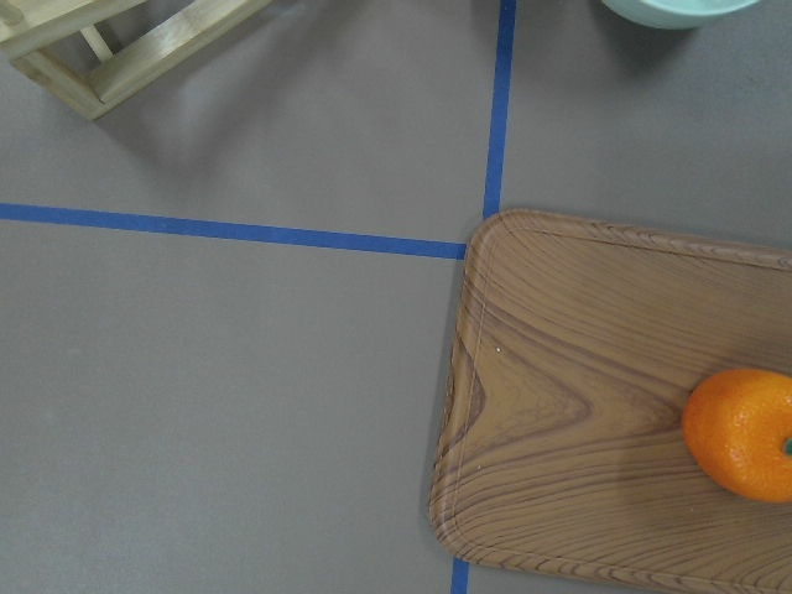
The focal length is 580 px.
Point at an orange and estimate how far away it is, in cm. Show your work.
Position in the image: (741, 433)
Opposite edges: (736, 369), (736, 494)
Size in the image = 494 - 369 = 125 px
Physical size ≈ 6.7 cm
Distance from the camera = focal length * physical size / size in the image = 580 * 6.7 / 125 = 31.1 cm
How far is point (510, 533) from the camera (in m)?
0.345
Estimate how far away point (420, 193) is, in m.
0.360
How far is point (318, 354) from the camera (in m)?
0.356
